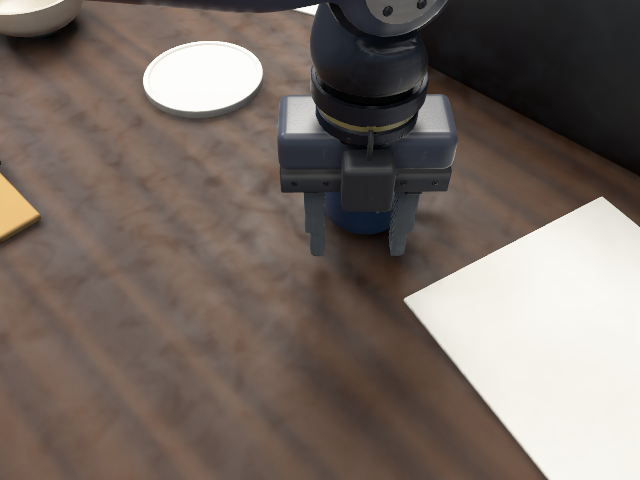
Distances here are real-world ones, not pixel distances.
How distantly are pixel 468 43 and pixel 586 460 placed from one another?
408mm

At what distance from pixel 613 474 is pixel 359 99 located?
0.285 metres

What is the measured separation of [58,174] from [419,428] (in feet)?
1.294

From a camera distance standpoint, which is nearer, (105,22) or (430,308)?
(430,308)

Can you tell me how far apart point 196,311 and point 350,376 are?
129mm

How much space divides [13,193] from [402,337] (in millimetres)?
362

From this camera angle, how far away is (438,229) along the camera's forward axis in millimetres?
510

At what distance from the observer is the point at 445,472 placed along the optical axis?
0.380 meters

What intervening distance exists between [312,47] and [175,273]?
230mm

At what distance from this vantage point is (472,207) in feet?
1.726

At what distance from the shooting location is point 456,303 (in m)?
0.457

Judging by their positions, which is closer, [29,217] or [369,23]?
[369,23]

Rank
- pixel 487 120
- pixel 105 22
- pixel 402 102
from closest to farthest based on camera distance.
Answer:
pixel 402 102
pixel 487 120
pixel 105 22

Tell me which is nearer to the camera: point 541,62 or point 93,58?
point 541,62

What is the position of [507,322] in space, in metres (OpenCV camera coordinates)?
(0.142, 0.062, 0.446)

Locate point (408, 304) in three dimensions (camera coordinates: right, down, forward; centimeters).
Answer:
(6.9, 5.0, 45.7)

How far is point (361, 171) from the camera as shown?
1.147ft

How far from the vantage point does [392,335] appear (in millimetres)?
443

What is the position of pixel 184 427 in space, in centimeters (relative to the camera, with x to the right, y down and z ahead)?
(-9.1, 12.6, 39.8)

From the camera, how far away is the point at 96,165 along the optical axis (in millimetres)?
558

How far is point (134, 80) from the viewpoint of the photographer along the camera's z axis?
643mm

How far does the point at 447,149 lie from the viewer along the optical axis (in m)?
0.363

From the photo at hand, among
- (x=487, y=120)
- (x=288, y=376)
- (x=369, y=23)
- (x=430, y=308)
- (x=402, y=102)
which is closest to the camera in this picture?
(x=369, y=23)
